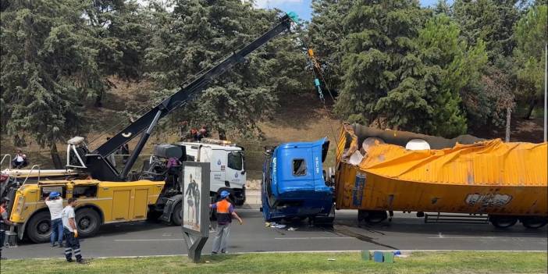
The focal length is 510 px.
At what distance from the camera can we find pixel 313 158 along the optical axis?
1524 cm

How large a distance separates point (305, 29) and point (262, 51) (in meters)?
14.3

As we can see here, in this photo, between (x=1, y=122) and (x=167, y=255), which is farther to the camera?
(x=1, y=122)

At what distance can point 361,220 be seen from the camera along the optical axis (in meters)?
16.7

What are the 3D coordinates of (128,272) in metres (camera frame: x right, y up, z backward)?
(-2.67, -2.47, -9.26)

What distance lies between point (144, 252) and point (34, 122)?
1401cm

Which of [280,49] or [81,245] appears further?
[280,49]

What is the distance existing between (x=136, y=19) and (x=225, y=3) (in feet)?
44.7

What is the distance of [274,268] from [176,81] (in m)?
19.9

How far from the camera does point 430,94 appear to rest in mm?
29828

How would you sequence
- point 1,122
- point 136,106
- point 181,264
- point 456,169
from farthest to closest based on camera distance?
point 136,106 > point 1,122 > point 456,169 > point 181,264

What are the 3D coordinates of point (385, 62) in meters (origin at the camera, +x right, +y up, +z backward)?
(6.70, 4.51, -30.41)

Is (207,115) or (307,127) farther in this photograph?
(307,127)

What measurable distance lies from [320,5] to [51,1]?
91.6 feet

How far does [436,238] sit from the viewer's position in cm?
1462

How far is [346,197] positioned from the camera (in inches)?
606

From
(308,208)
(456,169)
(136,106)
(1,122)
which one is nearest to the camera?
(456,169)

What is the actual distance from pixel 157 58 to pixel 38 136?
7365mm

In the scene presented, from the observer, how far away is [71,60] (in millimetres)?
24812

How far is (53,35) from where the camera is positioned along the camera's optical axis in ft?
72.1

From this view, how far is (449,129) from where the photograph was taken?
98.1 feet

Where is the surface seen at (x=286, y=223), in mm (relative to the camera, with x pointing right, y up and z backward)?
(432, -2908, -16953)

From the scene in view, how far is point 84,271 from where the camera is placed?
9.45 meters
